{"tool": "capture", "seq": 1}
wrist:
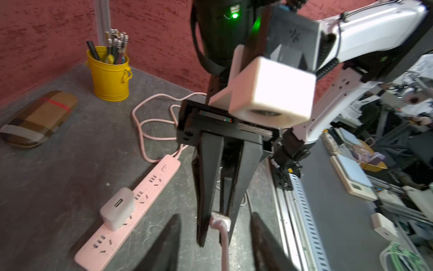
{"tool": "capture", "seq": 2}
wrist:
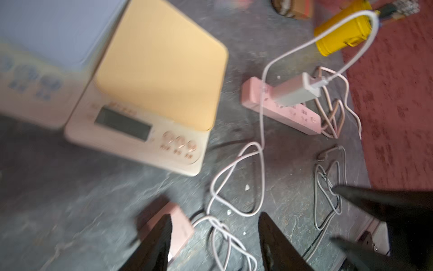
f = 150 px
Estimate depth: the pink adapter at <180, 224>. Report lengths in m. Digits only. 0.161
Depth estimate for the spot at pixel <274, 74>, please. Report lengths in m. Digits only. 0.338
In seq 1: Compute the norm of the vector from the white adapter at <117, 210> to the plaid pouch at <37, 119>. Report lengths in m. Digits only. 0.281
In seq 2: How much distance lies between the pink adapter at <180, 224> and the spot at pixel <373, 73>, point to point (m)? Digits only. 0.841
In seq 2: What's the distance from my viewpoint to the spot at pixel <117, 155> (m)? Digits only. 0.161
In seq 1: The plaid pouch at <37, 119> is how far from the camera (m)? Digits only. 0.320
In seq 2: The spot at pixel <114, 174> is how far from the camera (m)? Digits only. 0.157
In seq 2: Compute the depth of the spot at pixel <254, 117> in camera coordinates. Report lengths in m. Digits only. 0.282
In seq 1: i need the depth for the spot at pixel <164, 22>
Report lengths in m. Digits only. 0.586
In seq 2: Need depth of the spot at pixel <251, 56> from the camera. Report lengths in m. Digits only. 0.303
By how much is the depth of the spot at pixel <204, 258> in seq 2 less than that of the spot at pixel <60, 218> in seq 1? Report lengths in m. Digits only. 0.069
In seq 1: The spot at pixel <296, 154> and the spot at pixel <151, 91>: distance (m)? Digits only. 0.546
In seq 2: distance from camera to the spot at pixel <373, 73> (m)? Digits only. 0.590
